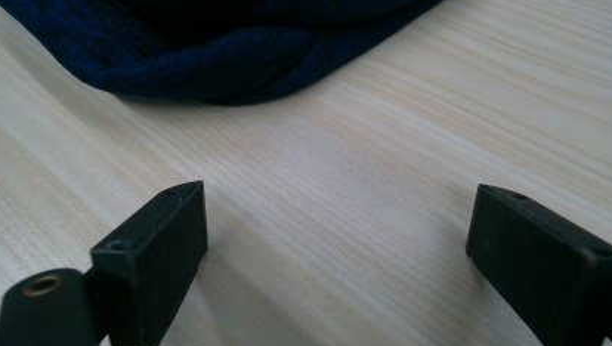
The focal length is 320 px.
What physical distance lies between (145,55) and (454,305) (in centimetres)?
13.1

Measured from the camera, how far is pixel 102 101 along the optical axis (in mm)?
134

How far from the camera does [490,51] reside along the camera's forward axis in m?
0.145

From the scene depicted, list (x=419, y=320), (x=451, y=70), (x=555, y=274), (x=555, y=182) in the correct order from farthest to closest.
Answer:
(x=451, y=70) → (x=555, y=182) → (x=419, y=320) → (x=555, y=274)

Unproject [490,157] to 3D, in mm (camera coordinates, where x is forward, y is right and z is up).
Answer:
(119, 68, 6)

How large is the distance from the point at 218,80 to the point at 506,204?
0.097 m

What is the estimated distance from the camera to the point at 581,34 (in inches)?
5.86

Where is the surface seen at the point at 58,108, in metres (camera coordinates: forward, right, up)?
(0.132, -0.102, 0.027)

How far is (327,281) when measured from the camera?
0.099m

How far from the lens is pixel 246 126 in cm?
12.7

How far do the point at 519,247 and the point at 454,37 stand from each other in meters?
0.115

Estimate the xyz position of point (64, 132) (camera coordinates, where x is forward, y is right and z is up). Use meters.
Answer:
(0.126, -0.096, 0.016)

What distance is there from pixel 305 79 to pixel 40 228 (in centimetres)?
10.8

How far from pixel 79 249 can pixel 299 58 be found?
0.102 meters

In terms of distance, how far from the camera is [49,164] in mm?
119

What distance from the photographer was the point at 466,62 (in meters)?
0.142

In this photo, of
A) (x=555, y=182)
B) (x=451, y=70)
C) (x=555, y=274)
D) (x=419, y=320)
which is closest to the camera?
(x=555, y=274)

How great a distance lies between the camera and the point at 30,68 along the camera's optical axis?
14.2 centimetres

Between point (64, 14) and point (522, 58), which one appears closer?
point (64, 14)

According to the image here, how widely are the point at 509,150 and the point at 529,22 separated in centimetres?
7.8

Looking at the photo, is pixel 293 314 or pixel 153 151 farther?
pixel 153 151

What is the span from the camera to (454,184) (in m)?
0.114
